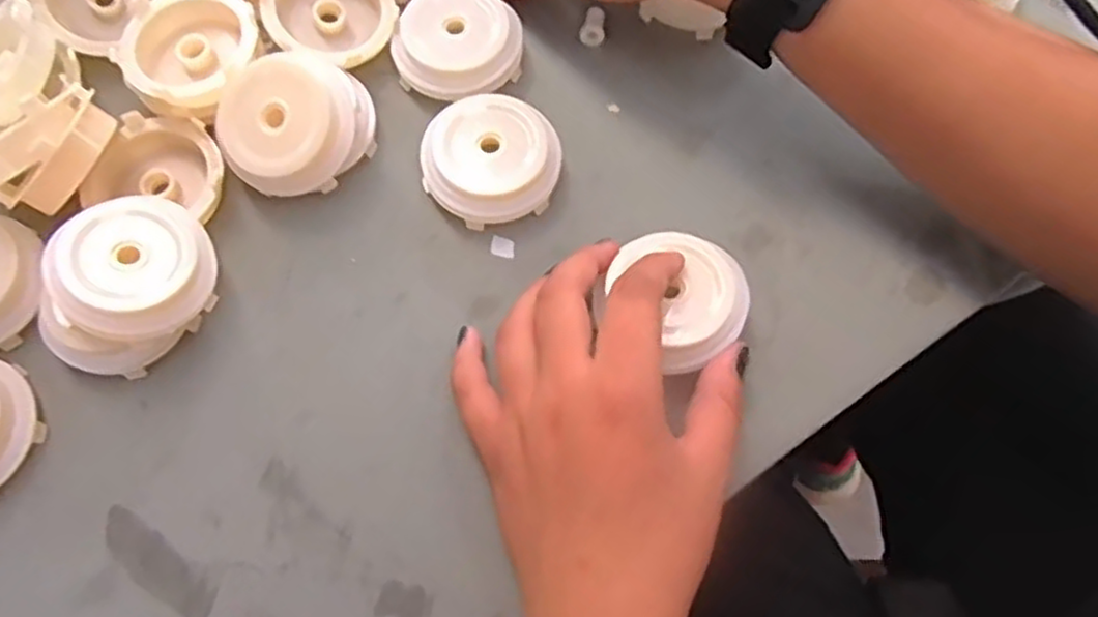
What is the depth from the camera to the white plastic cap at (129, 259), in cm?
29.1
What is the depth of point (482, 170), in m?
0.31
